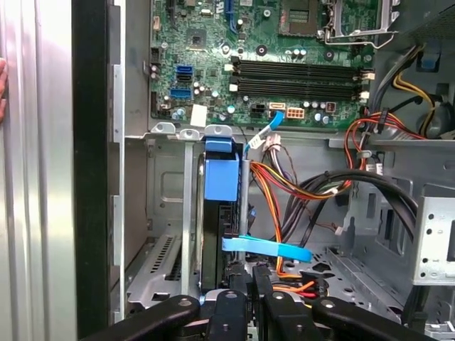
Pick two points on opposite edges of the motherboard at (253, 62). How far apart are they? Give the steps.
Physical span ~ 24.9 cm
Edge pixels: (150, 60), (371, 66)
Apparent span = sqrt((371 - 150)**2 + (66 - 60)**2) = 221 px
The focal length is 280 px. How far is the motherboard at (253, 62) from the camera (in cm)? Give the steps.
Depth = focal length * physical span / apparent span = 280 * 24.9 / 221 = 31.5 cm
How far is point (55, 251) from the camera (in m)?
0.351
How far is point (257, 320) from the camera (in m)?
0.123
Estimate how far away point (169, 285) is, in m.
0.221
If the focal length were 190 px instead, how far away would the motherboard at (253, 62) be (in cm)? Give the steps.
Depth = focal length * physical span / apparent span = 190 * 24.9 / 221 = 21.4 cm
